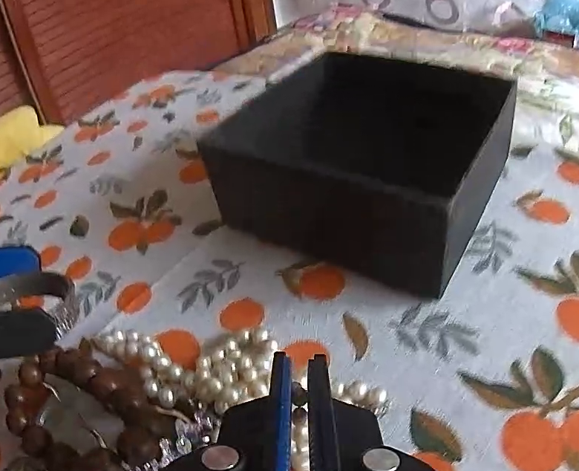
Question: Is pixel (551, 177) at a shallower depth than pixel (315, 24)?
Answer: Yes

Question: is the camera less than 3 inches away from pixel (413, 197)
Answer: No

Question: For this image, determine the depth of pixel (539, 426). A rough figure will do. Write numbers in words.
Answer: Six inches

